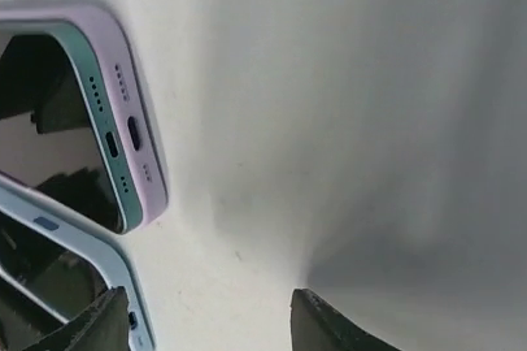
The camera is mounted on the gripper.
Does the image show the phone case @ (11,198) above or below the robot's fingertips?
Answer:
above
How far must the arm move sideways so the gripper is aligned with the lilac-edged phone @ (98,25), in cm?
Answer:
left by 3.3 cm
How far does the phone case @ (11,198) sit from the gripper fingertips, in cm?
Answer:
roughly 17.0 cm
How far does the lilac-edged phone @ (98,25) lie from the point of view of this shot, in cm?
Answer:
roughly 14.7 cm
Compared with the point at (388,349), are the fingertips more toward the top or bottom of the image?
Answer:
top
